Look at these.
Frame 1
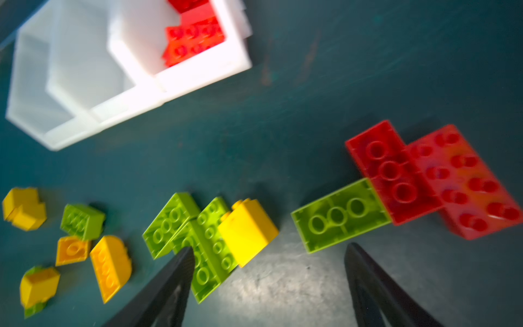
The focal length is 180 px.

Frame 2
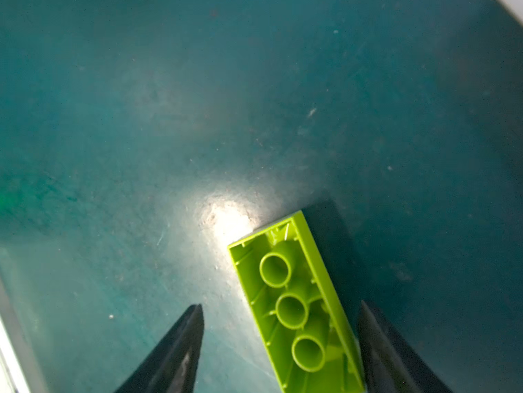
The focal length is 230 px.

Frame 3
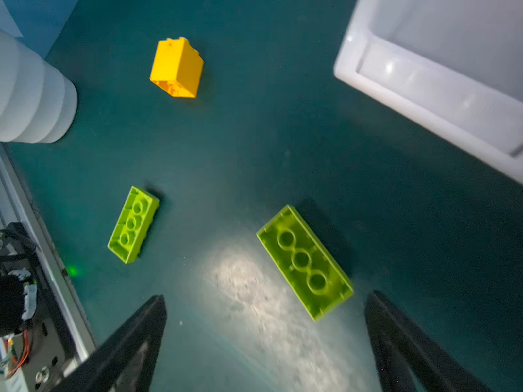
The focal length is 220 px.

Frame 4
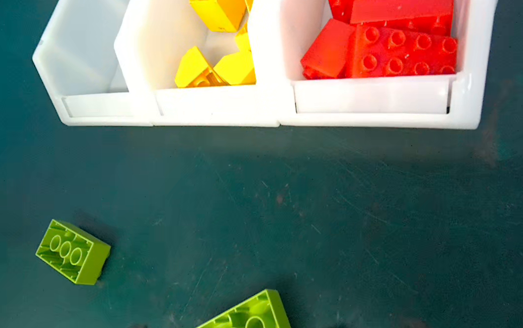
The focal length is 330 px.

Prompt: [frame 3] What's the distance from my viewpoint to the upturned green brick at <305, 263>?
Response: about 153 millimeters

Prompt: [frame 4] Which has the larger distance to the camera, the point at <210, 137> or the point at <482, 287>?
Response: the point at <210, 137>

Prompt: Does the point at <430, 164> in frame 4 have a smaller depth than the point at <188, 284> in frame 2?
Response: no

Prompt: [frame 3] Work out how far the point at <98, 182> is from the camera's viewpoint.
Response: about 260 millimeters

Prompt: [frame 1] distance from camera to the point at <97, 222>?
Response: about 267 millimeters

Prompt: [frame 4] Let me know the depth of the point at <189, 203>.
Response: about 279 millimeters

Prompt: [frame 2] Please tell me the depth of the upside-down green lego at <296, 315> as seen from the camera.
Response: about 94 millimeters

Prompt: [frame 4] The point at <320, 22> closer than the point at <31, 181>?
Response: yes

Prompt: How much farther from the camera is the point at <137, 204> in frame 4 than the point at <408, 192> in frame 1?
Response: 172 millimeters

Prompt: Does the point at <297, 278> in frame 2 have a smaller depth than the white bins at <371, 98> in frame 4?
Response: yes

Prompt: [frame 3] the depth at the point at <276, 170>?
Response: about 184 millimeters

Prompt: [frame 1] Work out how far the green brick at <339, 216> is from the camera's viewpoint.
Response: about 145 millimeters

